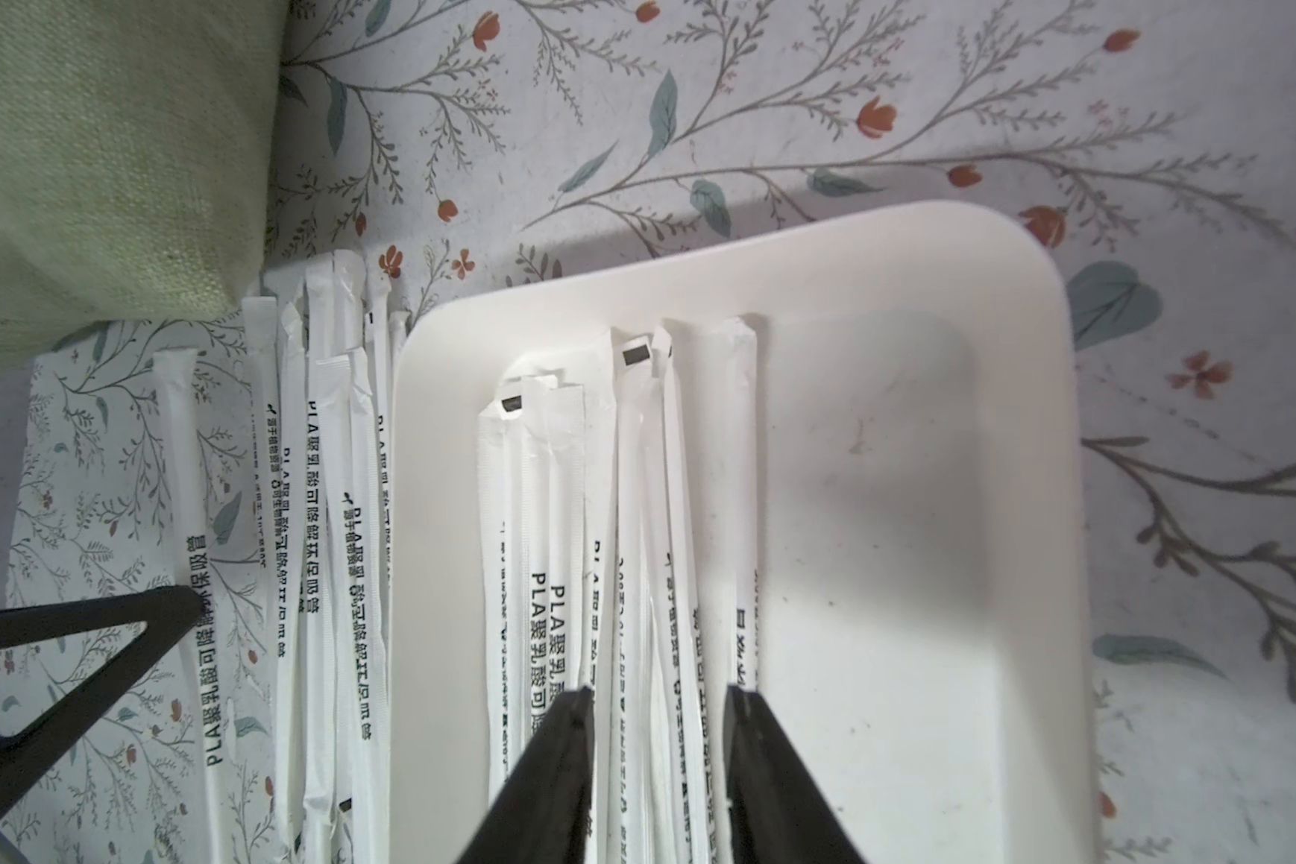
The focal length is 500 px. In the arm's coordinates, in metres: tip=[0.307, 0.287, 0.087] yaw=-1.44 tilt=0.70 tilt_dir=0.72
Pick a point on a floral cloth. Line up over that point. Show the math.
Floral cloth: pixel (510, 141)
Where the gripper would land: (751, 634)
Offset right in the image ≈ -0.100 m
Offset up in the image ≈ 0.179 m
Image right, in the arm's axes = (cos(yaw), sin(yaw)) = (cos(-1.44), sin(-1.44)) = (0.130, -0.991)
Image up, in the arm's axes = (-sin(yaw), cos(yaw)) = (0.991, 0.130)
Move = offset right × image right + offset up × image up = -0.100 × (0.130, -0.991) + 0.179 × (0.991, 0.130) = (0.164, 0.122) m
Goal = tip + move = (0.307, 0.287) + (0.164, 0.122) = (0.471, 0.409) m
Distance to move = √(0.164² + 0.122²) = 0.204 m
Lined up before the move (within 0.02 m)? 0.204 ≥ 0.02, so no
